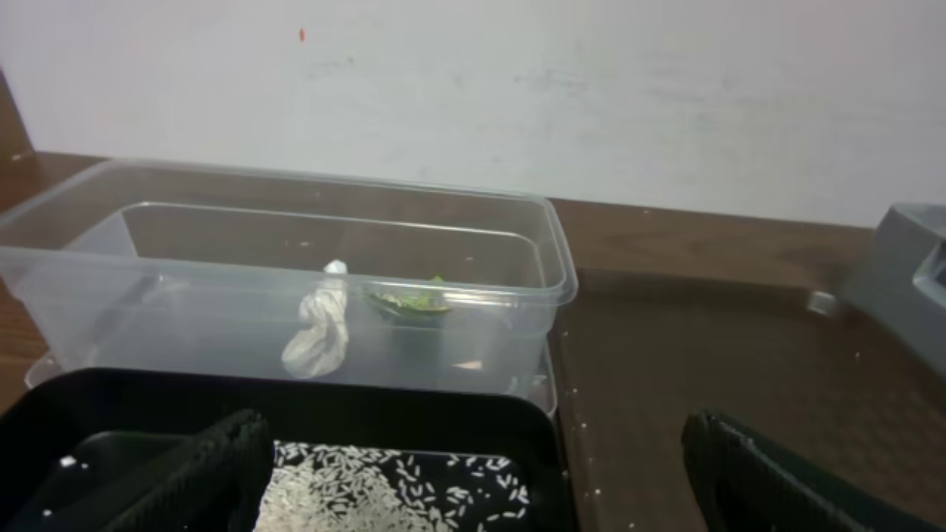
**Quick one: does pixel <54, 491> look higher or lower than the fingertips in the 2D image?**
Pixel <54, 491> is lower in the 2D image.

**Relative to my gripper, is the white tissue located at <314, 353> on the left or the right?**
Left, judging by the image.

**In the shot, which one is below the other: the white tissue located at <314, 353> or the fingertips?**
The fingertips appear below the white tissue located at <314, 353> in the shot.

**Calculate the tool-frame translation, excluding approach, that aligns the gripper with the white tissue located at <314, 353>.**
The gripper should go 91 mm left and 91 mm down.

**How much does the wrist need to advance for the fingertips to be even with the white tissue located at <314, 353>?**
Roughly 151 mm ahead of the tips.

